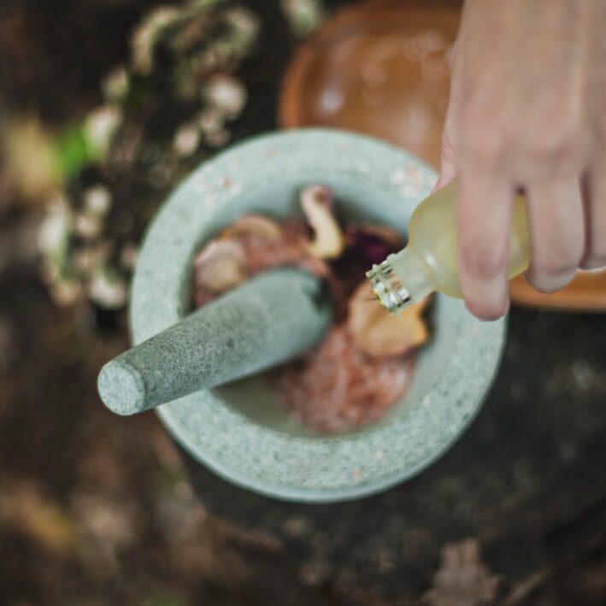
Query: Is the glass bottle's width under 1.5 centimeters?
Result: Nope
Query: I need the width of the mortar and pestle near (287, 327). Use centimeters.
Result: Roughly 13.9 centimeters
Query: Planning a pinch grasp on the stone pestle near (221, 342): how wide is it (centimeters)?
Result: Roughly 2.8 centimeters
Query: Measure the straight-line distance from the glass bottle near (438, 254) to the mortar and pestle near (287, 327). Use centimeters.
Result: Roughly 9.1 centimeters
